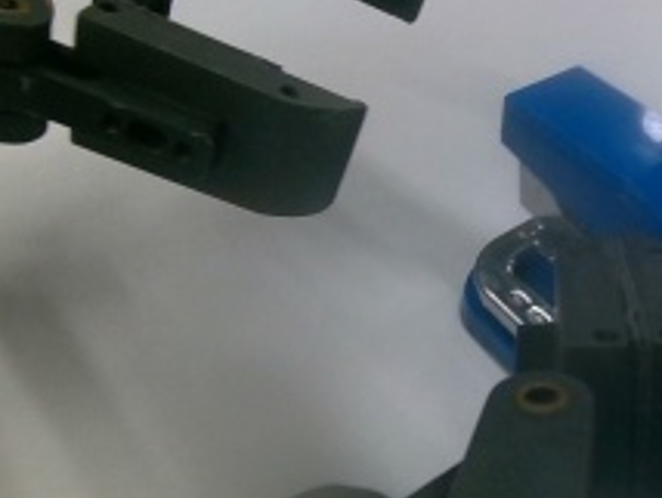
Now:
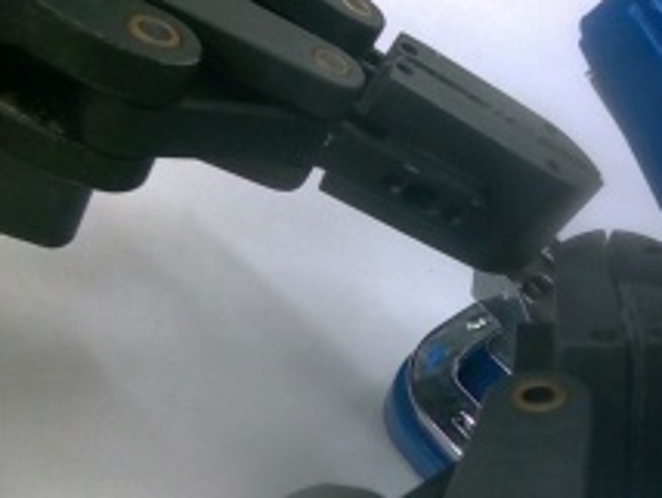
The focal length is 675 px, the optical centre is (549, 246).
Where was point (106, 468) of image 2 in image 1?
[264, 346]
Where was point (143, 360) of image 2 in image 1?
[287, 279]
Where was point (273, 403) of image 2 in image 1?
[380, 305]
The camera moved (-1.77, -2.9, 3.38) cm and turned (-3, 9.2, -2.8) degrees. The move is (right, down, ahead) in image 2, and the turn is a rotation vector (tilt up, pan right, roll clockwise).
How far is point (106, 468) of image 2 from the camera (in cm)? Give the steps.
In image 1: (264, 346)
Lens distortion: small
Corrected for the turn = (264, 346) rotated by (3, -9.2, 2.8) degrees = (124, 299)
Disparity in y = 299 - 468 = -169 px
Pixels from centre = 299 - 246 = 53 px
Depth = (focal length * move down - pixels from centre * move ahead) / disparity = (675 * (-2.9) - 53 * 3.38) / (-169) = (-1957.5 - 179.14) / (-169) = -2136.64 / (-169) = 12.6 cm
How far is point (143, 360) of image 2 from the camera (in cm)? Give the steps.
In image 1: (287, 279)
Lens distortion: small
Corrected for the turn = (287, 279) rotated by (3, -9.2, 2.8) degrees = (152, 228)
Disparity in y = 228 - 360 = -132 px
Pixels from centre = 228 - 246 = -18 px
Depth = (focal length * move down - pixels from centre * move ahead) / disparity = (675 * (-2.9) - (-18) * 3.38) / (-132) = (-1957.5 - (-60.84)) / (-132) = -1896.66 / (-132) = 14.4 cm
